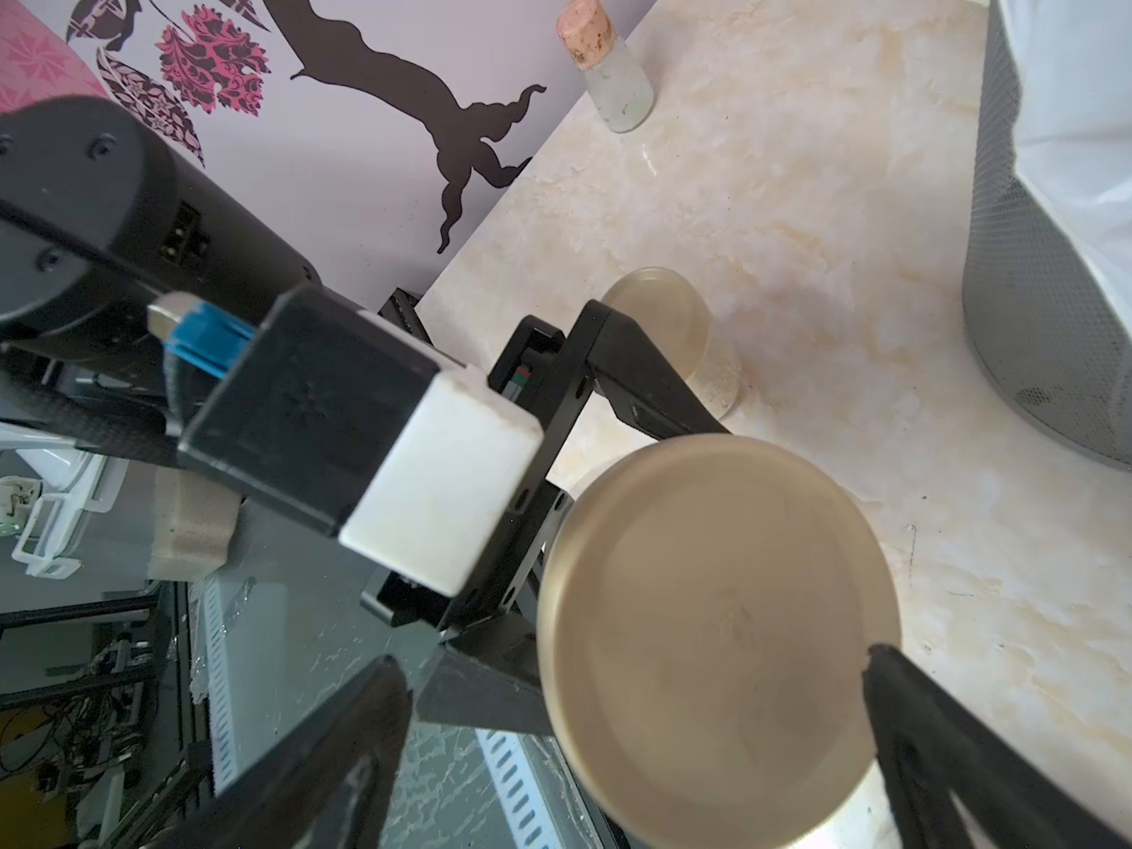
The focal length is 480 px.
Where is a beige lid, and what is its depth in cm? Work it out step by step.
Position in the image: (720, 599)
Edge pixels: (538, 641), (898, 641)
Apparent size = 898 - 538 = 360 px
Real size ~ 7.9 cm
Distance from the camera = focal length * real size / apparent size = 480 * 7.9 / 360 = 10.5 cm
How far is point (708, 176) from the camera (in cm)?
47.1
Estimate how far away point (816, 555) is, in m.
0.11
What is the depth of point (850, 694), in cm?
10.3
